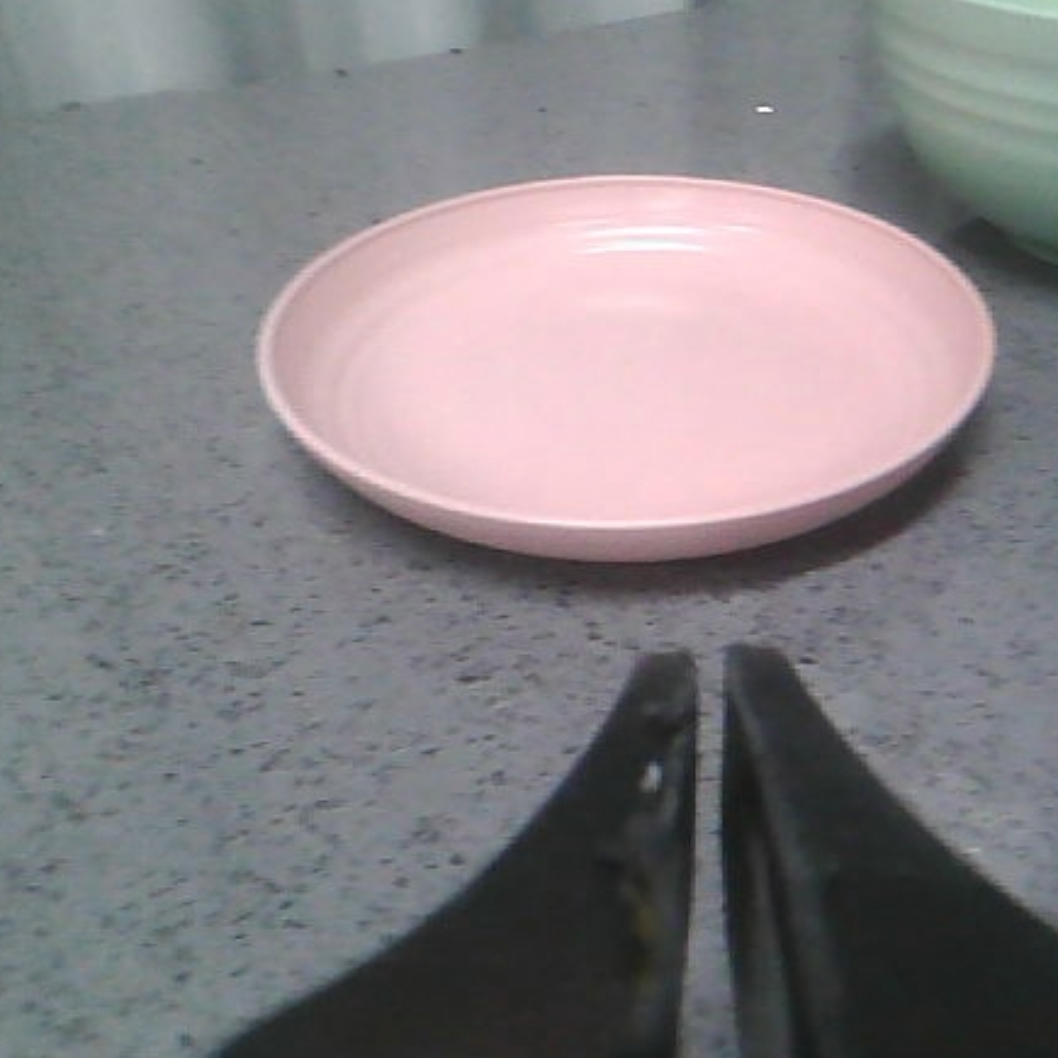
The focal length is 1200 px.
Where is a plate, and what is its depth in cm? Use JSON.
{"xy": [597, 368], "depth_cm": 35.0}
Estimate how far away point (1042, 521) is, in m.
0.295
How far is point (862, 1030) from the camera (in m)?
0.054
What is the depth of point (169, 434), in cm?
32.7
